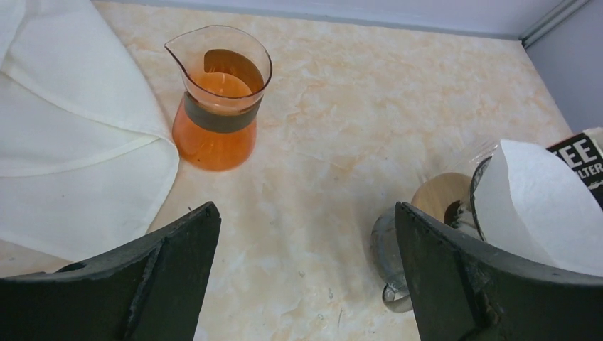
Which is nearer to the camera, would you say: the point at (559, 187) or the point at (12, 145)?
The point at (559, 187)
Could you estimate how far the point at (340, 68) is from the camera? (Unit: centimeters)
46.2 cm
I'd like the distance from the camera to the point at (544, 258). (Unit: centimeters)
19.5 cm
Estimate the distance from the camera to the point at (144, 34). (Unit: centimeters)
37.4 cm
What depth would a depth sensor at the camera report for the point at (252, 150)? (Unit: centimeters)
34.9 cm
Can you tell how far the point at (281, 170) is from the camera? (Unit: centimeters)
36.5 cm
